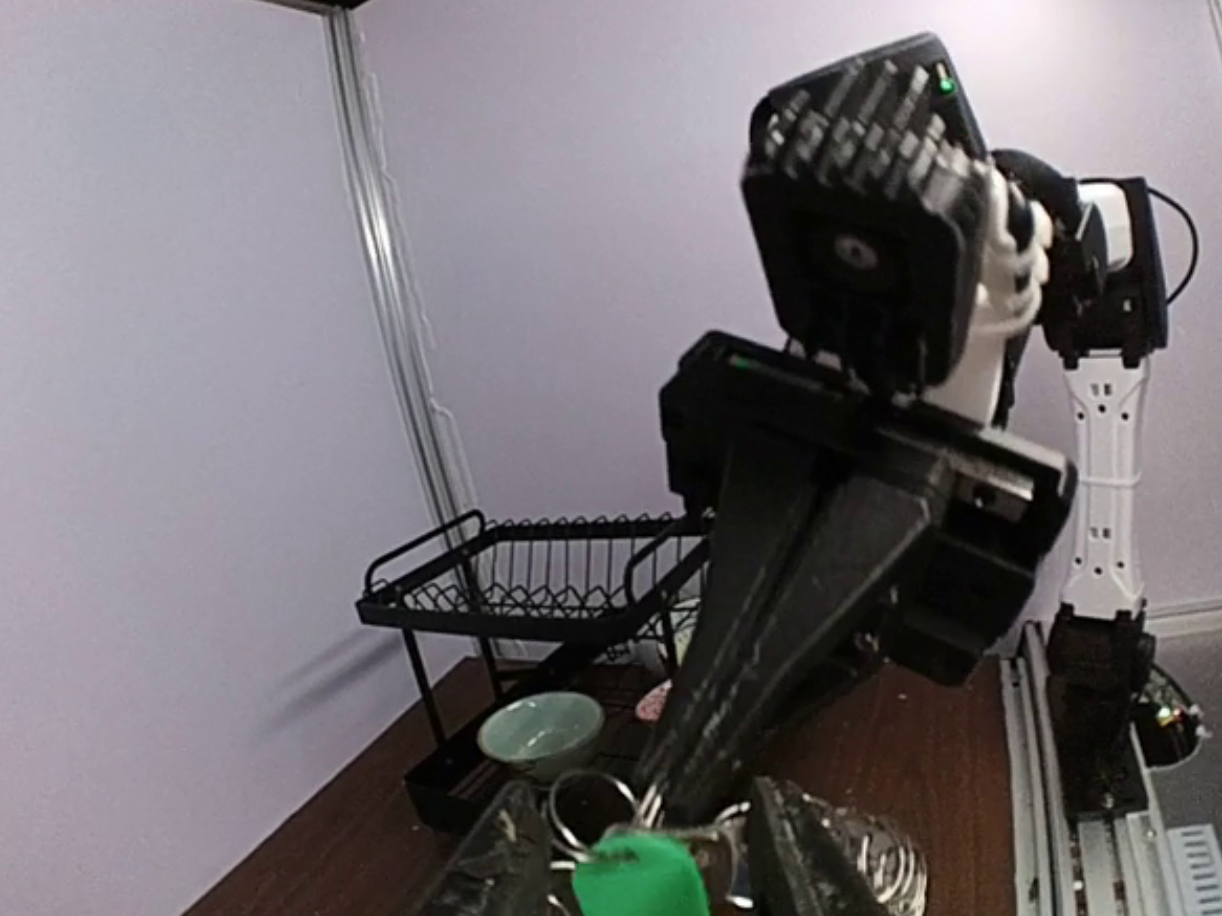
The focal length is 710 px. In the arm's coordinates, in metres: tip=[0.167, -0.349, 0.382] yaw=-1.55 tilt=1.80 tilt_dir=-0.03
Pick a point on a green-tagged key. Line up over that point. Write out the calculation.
Green-tagged key: pixel (638, 883)
Where the gripper would land: (675, 897)
Error right in the picture: about -0.006 m
Error up in the picture: about 0.003 m
Picture right, in the arm's axes = (cos(yaw), sin(yaw)) = (cos(-1.55), sin(-1.55)) = (0.021, -1.000)
Picture up, in the arm's axes = (-sin(yaw), cos(yaw)) = (1.000, 0.021)
Move = error right * picture right + error up * picture up = -0.006 * (0.021, -1.000) + 0.003 * (1.000, 0.021) = (0.003, 0.006) m
Target = tip + move = (0.167, -0.349) + (0.003, 0.006) = (0.170, -0.343) m
Length of the move = sqrt(0.003^2 + 0.006^2) = 0.007 m
Already lined up (within 0.02 m)? 0.007 < 0.02, so yes
